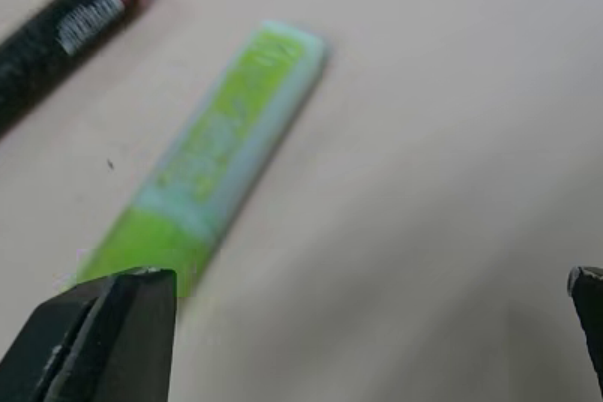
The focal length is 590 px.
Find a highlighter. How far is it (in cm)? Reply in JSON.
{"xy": [177, 216], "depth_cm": 14.4}
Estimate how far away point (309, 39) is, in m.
0.174
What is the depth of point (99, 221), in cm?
16.1
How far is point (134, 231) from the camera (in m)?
0.143
